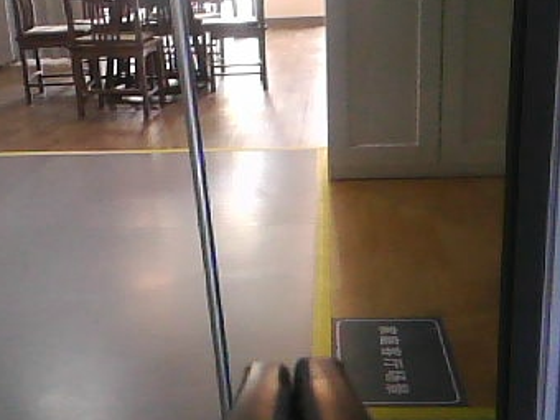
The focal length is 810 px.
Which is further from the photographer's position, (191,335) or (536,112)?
(191,335)

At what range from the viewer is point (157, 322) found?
2362 mm

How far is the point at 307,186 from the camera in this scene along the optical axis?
3564 mm

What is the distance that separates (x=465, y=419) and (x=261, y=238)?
1296 mm

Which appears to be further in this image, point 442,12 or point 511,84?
point 442,12

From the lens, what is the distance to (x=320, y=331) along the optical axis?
2.256m

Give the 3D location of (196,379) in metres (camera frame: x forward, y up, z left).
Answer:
(2.040, -0.422, 0.207)

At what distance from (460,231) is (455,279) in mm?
440

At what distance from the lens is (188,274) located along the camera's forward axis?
2.678 meters

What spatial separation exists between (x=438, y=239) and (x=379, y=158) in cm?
91.9

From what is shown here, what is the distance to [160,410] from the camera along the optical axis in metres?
1.914

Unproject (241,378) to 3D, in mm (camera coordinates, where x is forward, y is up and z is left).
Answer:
(2029, -416, 96)

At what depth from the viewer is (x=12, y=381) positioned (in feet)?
6.840

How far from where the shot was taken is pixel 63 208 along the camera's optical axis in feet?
11.217

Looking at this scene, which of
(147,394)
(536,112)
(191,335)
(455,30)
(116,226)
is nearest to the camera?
(536,112)

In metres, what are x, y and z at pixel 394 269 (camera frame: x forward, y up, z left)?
(2.644, -0.193, -0.371)

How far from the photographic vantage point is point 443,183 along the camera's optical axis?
3.492 metres

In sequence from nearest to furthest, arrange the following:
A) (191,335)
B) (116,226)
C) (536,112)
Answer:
(536,112), (191,335), (116,226)

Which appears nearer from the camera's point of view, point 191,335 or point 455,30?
point 191,335

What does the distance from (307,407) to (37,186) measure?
380.9 centimetres

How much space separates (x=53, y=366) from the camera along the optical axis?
214.1cm

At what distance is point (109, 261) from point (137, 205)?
60.9 centimetres

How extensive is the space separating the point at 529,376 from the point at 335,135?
289.9cm
